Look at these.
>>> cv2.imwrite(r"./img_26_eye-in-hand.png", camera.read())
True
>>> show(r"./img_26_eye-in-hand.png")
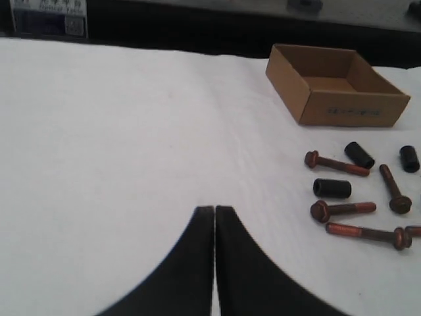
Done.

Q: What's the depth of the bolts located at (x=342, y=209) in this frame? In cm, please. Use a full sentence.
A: The bolts located at (x=342, y=209) are at a depth of 31.8 centimeters.
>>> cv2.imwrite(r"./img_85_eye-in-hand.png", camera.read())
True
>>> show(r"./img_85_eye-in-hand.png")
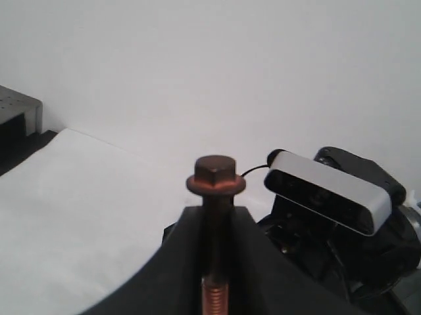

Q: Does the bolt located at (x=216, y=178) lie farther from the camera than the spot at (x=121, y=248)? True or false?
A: False.
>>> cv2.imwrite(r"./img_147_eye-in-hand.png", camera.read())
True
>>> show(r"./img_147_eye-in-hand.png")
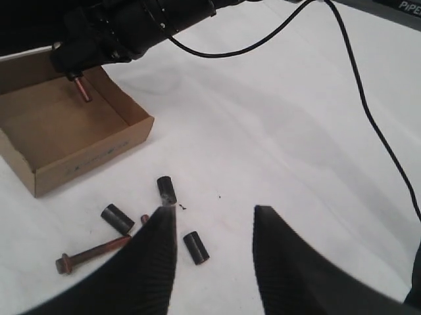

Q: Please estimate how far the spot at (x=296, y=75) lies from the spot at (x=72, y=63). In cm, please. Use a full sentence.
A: The straight-line distance between the spot at (x=296, y=75) and the spot at (x=72, y=63) is 48.7 centimeters.
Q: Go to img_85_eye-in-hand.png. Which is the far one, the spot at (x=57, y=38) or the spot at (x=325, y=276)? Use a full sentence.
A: Ranking the spot at (x=57, y=38) and the spot at (x=325, y=276) by depth, the farther comes out as the spot at (x=57, y=38).
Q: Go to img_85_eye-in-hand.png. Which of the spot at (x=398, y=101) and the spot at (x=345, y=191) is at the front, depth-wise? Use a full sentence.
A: In the depth comparison of the spot at (x=398, y=101) and the spot at (x=345, y=191), the closer one is the spot at (x=345, y=191).
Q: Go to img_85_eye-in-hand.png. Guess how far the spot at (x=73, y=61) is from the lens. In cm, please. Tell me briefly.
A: The depth at the spot at (x=73, y=61) is 71.3 centimeters.
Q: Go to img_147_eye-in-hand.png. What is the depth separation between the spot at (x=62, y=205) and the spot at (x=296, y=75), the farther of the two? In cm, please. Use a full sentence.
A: Compared with the spot at (x=62, y=205), the spot at (x=296, y=75) is farther from the lens by 33.4 centimeters.
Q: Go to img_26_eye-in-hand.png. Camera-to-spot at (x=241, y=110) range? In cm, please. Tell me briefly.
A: The depth of the spot at (x=241, y=110) is 45.1 centimeters.
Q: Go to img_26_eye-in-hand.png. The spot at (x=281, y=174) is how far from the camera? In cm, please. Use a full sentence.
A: The range from the camera to the spot at (x=281, y=174) is 36.0 centimeters.
